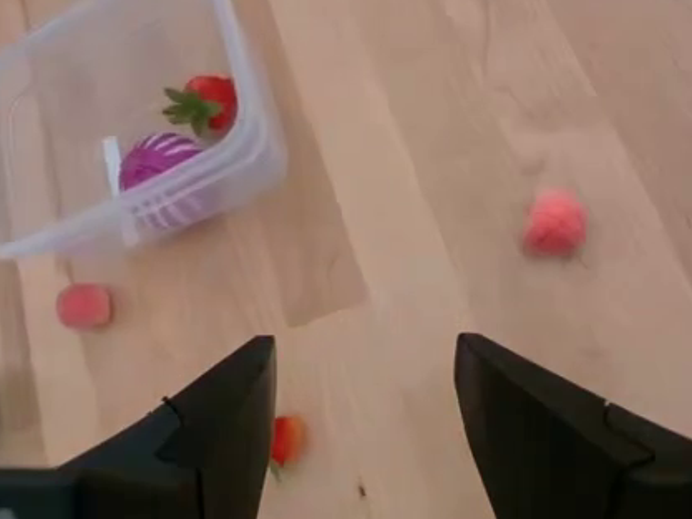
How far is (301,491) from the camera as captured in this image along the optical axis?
11.03 inches

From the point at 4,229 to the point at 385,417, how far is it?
0.228 meters

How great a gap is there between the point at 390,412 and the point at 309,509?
68 millimetres

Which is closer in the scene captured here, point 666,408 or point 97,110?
point 666,408

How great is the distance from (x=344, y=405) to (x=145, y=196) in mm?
146

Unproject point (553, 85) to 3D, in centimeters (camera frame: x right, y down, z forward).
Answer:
(10.5, -8.9, 27.9)

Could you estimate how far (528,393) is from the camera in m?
0.077

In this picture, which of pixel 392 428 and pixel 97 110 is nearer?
pixel 392 428

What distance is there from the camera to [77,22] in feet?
0.908

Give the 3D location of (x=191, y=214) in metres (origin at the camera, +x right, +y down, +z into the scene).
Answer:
(-0.092, -0.026, 0.312)

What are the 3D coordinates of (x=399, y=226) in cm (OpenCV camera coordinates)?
(2.8, -1.8, 29.0)

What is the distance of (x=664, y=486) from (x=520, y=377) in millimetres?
31

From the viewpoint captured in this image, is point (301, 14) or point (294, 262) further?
point (301, 14)

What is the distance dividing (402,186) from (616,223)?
10.5 cm

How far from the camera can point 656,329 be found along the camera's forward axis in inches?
9.71

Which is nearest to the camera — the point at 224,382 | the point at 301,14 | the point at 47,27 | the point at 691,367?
the point at 224,382

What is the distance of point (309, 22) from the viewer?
330 millimetres

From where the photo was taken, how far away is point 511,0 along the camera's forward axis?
0.963 feet

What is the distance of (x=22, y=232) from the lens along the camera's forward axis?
0.371 m

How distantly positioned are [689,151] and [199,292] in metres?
0.264

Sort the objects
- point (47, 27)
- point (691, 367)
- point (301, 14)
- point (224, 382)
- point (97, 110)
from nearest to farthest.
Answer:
1. point (224, 382)
2. point (691, 367)
3. point (47, 27)
4. point (301, 14)
5. point (97, 110)

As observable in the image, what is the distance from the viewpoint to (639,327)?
0.815 ft

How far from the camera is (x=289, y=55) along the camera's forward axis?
33.0cm
